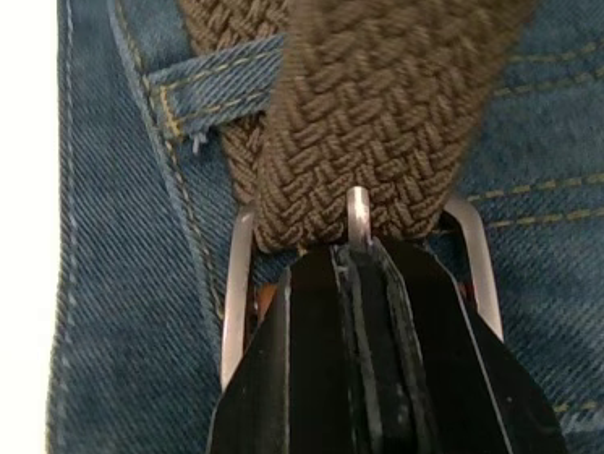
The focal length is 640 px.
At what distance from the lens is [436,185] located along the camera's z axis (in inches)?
3.58

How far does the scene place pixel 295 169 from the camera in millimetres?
89

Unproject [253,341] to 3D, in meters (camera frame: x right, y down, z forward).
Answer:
(-0.005, 0.013, 0.074)

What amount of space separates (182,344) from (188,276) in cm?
1.1

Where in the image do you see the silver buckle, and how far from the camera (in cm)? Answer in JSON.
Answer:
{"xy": [478, 271], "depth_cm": 8.7}

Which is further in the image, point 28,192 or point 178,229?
point 28,192

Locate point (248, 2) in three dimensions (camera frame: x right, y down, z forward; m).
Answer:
(-0.009, -0.038, 0.107)

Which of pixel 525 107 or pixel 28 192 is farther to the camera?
pixel 28 192

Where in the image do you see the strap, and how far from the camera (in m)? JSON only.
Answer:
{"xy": [404, 10], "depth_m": 0.073}

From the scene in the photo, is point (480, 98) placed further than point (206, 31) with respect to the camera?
No

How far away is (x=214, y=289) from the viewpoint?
0.329ft

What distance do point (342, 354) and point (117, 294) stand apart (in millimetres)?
51

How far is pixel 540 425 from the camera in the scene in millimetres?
63

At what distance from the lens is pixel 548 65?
10.7cm

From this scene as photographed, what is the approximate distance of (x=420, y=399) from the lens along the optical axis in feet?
0.200

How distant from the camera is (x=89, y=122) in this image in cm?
12.1

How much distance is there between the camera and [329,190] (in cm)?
9.0

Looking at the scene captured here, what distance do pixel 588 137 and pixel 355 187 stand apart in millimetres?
42

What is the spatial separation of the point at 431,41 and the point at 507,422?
4.4 centimetres
